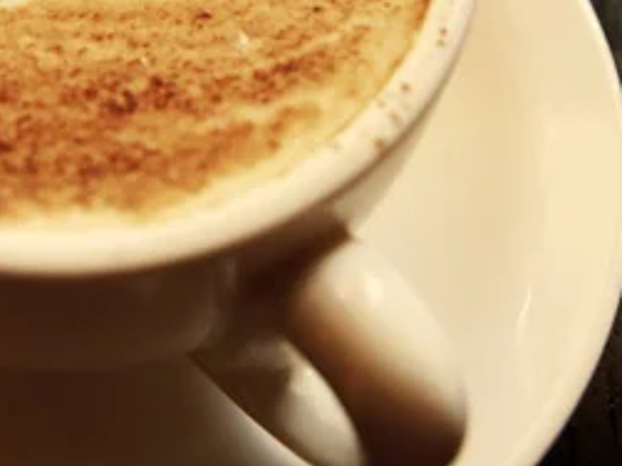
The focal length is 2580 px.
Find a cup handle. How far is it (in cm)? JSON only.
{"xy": [345, 368], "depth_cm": 28.0}
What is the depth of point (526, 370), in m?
0.318
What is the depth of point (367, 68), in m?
0.304
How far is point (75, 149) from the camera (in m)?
0.296
